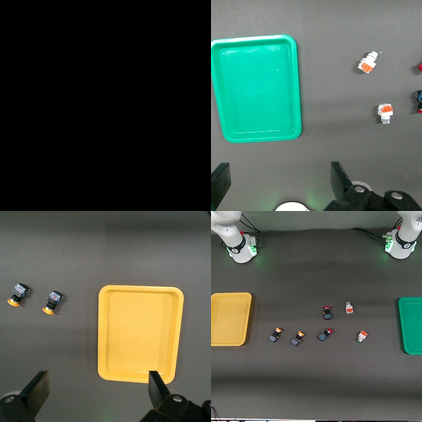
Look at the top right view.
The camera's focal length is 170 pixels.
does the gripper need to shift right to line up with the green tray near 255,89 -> Nope
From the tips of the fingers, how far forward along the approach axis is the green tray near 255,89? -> 16.0 in
